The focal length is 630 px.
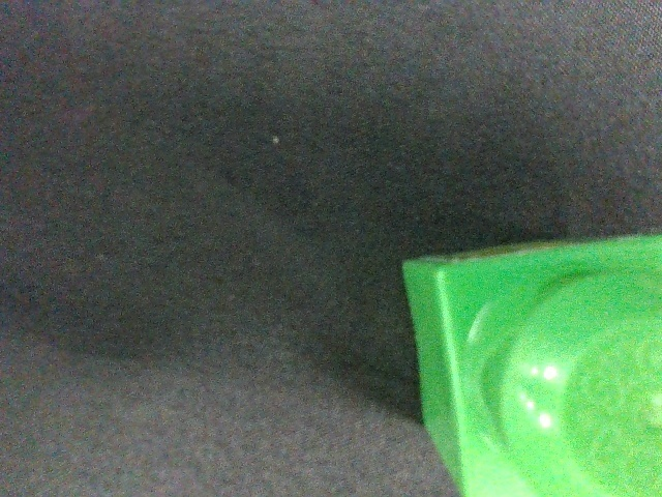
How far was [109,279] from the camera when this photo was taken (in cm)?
11.8

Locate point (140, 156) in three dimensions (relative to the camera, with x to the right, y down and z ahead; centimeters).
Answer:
(-3.6, -1.7, 11.8)

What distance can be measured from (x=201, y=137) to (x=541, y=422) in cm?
8.2

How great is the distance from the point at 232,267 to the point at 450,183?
44 mm

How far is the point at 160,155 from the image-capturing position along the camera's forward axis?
11.8cm

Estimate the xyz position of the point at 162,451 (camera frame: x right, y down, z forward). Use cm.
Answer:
(-3.1, 3.8, 11.8)

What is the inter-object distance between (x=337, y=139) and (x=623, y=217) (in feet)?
0.18

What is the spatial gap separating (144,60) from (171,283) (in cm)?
4.2

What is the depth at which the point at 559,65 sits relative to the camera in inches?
4.61

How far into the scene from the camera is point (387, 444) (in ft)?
0.38

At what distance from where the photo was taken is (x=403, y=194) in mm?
117

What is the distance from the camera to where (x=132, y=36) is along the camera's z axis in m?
0.12

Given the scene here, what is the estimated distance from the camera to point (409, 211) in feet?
0.39

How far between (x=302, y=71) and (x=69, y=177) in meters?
0.05

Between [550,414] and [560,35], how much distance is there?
0.08 m

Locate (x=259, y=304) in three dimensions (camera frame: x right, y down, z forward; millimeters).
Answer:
(-14, 10, 118)

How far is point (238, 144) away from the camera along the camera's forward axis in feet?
0.39

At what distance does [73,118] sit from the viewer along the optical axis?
11.9 cm
